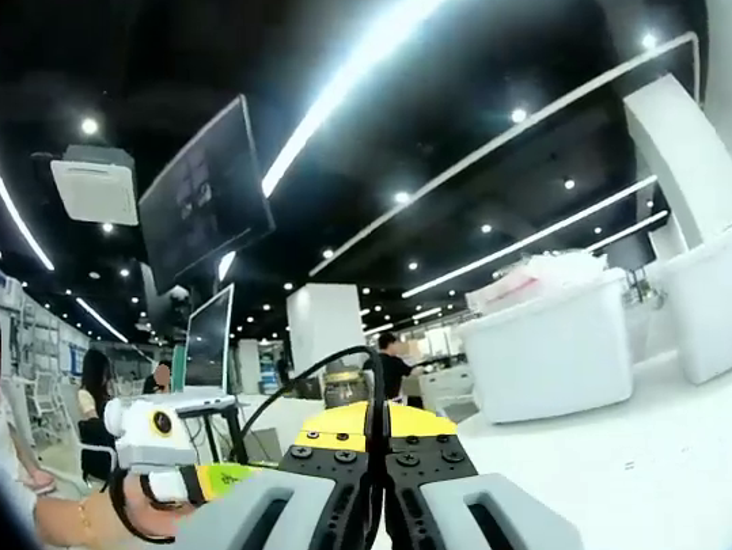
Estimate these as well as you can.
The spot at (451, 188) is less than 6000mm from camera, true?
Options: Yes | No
Yes

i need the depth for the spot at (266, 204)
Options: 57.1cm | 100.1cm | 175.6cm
57.1cm

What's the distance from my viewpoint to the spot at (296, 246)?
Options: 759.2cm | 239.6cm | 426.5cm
426.5cm

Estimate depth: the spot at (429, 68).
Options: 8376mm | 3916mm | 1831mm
1831mm

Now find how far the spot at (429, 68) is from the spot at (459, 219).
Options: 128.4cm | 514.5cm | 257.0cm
257.0cm

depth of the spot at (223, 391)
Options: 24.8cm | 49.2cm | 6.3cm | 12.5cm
49.2cm

